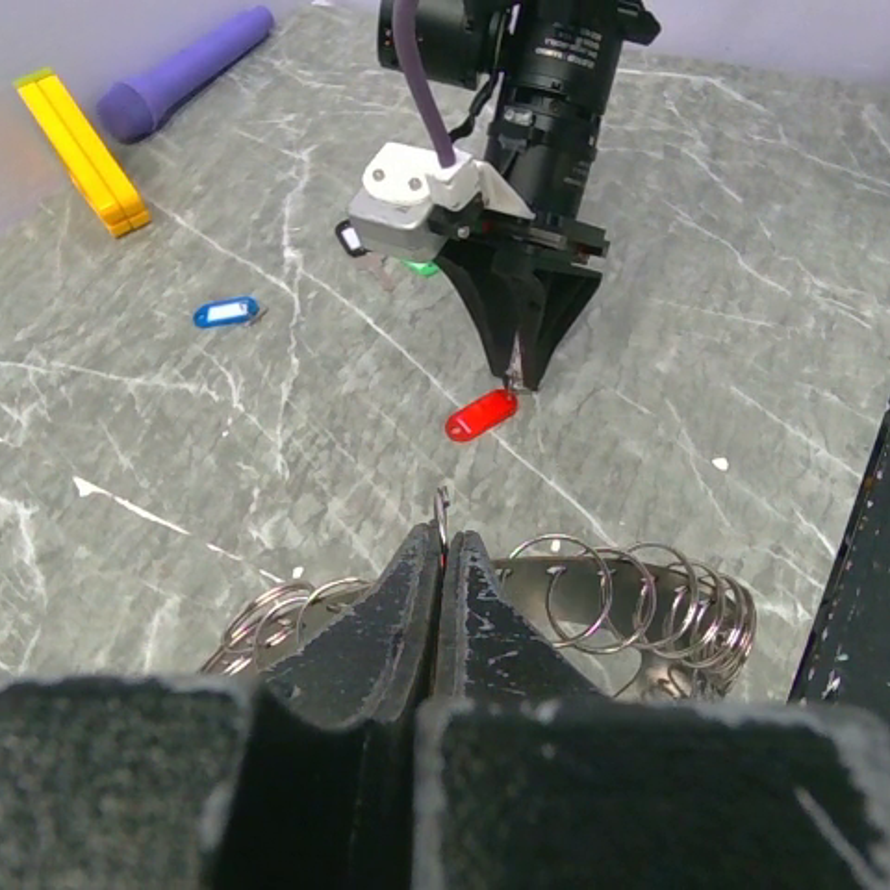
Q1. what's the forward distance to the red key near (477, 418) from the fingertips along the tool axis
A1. 9.7 in

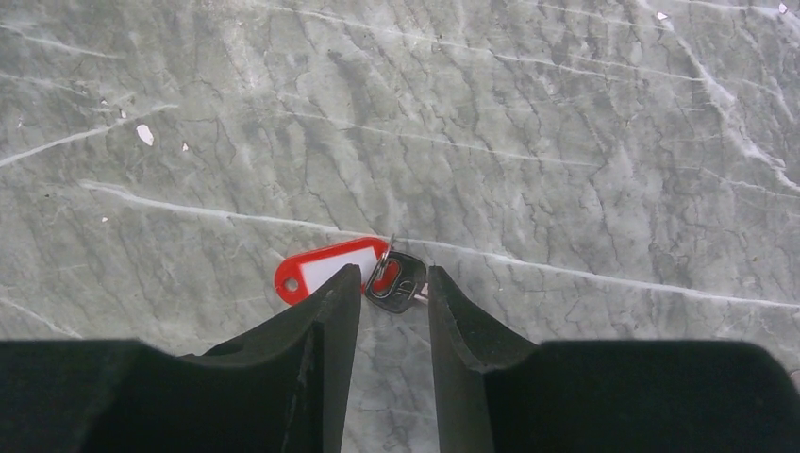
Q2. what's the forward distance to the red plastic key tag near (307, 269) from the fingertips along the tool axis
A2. 0.3 in

